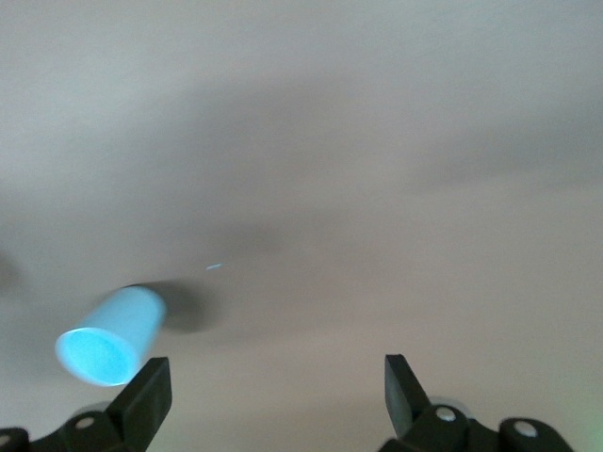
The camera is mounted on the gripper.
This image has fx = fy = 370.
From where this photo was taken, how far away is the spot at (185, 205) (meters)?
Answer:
Around 0.357 meters.
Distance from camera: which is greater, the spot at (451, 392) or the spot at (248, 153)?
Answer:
The spot at (451, 392), by depth.
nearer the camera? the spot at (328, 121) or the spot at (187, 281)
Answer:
Looks like the spot at (328, 121).
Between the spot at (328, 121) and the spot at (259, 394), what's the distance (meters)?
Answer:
My estimate is 0.361 meters.
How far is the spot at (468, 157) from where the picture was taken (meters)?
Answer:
The depth is 0.310 meters.
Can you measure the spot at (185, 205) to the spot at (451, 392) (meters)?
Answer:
Best guess: 0.373 meters.
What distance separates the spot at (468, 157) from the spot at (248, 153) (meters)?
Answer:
It's about 0.192 meters.
